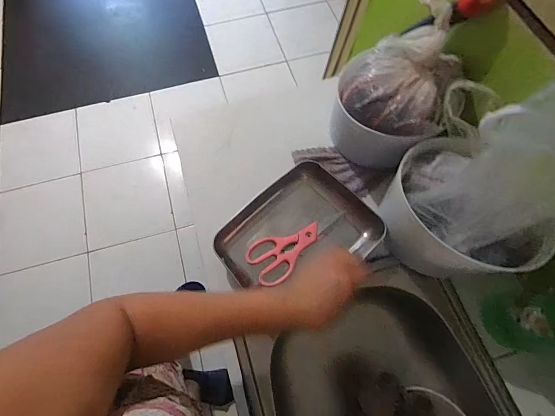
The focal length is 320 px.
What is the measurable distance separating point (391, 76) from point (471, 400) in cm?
52.8

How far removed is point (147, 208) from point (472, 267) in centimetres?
127.9

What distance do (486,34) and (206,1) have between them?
196.9cm

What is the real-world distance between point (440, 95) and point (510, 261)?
0.824ft

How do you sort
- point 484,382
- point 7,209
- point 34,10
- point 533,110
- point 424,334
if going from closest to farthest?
point 533,110 → point 484,382 → point 424,334 → point 7,209 → point 34,10

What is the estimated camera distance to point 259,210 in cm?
59.2

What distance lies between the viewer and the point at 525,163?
1.327ft

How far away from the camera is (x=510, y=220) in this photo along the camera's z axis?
45.0 cm

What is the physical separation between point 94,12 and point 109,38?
0.230 m

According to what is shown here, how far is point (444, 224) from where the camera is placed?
0.503 meters

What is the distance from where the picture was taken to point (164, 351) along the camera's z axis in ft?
1.169

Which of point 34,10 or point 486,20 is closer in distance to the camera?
point 486,20

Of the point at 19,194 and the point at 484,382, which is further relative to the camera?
the point at 19,194

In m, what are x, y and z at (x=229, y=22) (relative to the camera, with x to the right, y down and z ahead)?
(-0.292, -1.128, 1.803)

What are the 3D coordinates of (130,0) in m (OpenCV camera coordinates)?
(-0.942, -1.331, 1.820)

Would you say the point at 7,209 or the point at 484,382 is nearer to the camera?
the point at 484,382

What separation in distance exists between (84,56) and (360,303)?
206.2 centimetres

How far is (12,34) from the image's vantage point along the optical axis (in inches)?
67.07

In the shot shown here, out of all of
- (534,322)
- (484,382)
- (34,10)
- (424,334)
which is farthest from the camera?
(34,10)

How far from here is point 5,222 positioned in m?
1.310

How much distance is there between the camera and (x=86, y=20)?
1783 mm

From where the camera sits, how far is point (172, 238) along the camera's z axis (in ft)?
4.519

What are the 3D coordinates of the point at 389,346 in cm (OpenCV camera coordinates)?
(21.3, 26.6, 68.8)
